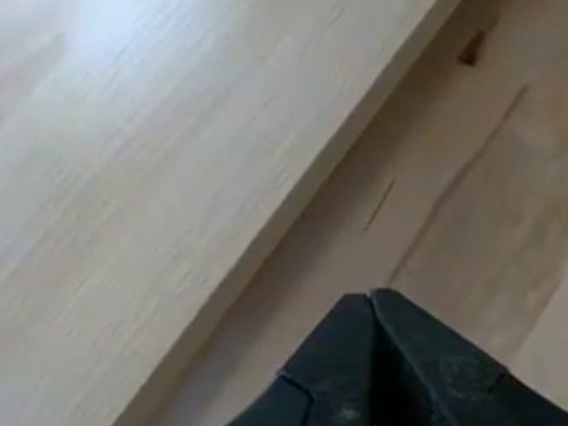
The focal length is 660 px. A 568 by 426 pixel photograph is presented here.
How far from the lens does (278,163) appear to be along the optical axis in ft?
0.660

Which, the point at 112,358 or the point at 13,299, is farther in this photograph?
the point at 13,299

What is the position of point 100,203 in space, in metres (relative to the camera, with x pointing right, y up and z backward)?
(-0.061, 0.003, -0.220)

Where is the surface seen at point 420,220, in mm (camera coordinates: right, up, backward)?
(47, -2, -225)

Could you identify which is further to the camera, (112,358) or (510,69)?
(510,69)

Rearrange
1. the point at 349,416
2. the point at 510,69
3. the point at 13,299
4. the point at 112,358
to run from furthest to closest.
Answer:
the point at 510,69 > the point at 13,299 > the point at 112,358 > the point at 349,416

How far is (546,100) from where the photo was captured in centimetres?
22.7

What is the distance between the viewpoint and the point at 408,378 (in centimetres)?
7.6

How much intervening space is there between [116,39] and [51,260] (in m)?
0.091

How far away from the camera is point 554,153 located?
218 millimetres

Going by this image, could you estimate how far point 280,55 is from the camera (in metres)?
0.220

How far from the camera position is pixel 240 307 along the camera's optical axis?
0.772ft

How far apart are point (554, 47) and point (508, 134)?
0.039m

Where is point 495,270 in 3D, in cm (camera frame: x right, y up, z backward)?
(6.8, -1.8, -20.8)

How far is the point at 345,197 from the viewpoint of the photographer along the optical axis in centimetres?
23.9

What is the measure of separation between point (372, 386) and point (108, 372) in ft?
0.432

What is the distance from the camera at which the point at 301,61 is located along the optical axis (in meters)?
0.216

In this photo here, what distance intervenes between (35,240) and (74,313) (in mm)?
34

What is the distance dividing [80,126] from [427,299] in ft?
0.449

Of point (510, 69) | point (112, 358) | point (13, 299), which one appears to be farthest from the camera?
point (510, 69)

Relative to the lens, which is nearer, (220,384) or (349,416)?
(349,416)

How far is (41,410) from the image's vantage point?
192 mm

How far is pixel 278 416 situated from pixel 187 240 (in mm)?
139
